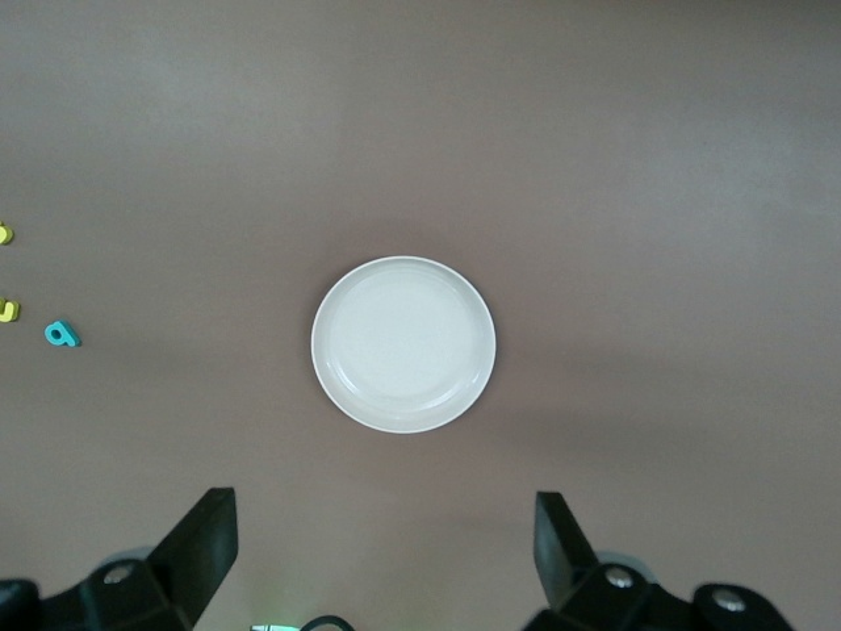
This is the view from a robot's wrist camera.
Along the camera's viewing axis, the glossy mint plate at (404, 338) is 566 mm out.
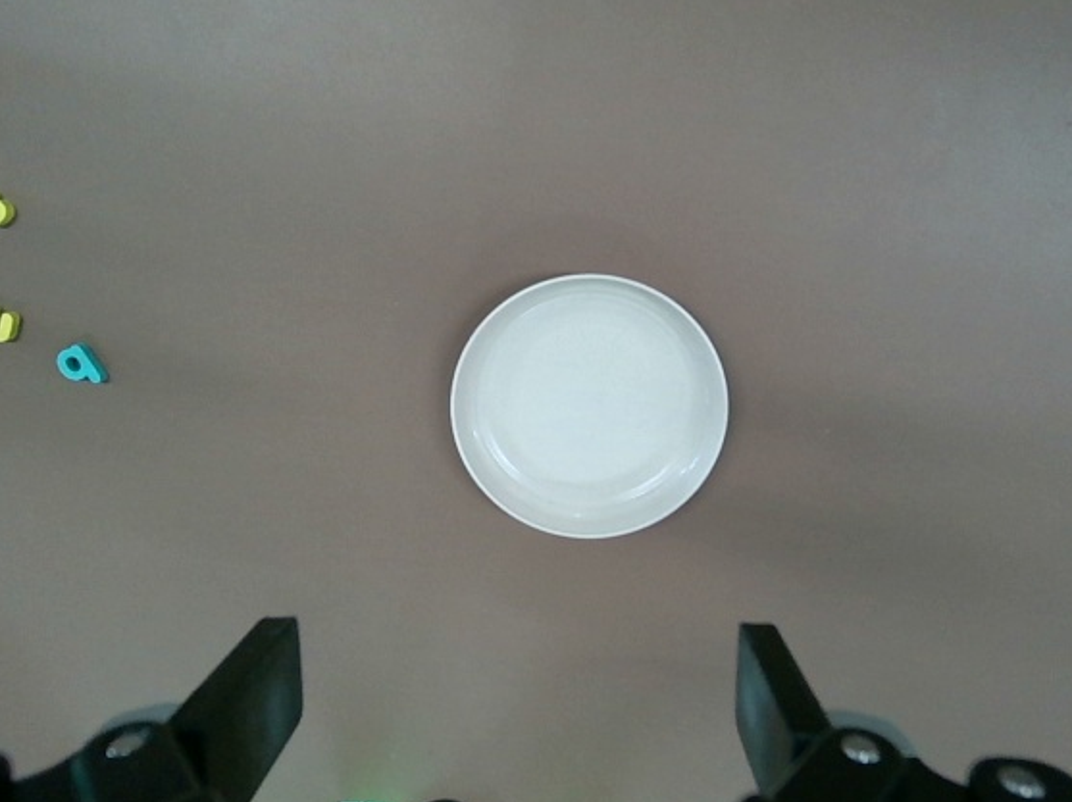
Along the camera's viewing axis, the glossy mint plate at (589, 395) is 550 mm out.
